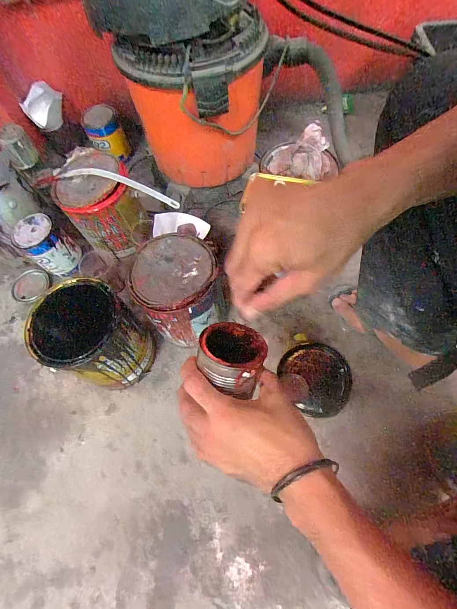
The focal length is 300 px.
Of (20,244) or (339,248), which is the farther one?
(20,244)

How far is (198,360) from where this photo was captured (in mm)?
323

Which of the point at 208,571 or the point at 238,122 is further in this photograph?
the point at 238,122

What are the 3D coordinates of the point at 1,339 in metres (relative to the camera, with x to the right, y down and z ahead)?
(-0.509, 0.080, 0.684)

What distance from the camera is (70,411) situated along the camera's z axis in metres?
0.615

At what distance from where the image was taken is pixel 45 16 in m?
0.674

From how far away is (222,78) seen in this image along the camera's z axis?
1.754ft

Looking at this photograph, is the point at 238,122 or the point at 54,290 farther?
the point at 238,122

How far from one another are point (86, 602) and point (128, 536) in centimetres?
9.7

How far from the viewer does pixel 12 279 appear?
74.6 cm

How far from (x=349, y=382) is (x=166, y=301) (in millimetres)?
404

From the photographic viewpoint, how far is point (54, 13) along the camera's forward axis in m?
0.667

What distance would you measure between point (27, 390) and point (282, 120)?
987 mm

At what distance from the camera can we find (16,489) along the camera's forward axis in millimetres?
552

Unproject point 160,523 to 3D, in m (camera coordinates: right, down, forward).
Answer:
(-0.120, 0.384, 0.533)

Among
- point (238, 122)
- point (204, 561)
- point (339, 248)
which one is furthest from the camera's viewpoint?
point (238, 122)

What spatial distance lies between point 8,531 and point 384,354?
2.515ft

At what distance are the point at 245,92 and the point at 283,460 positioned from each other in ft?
2.124

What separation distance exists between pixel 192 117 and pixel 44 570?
83.5 centimetres

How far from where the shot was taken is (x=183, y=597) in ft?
1.585

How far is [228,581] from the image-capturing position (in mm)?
490

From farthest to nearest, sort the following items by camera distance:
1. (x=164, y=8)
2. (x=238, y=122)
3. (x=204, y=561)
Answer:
(x=238, y=122)
(x=204, y=561)
(x=164, y=8)

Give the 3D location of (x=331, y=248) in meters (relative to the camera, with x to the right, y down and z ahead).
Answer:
(0.077, -0.042, 0.229)
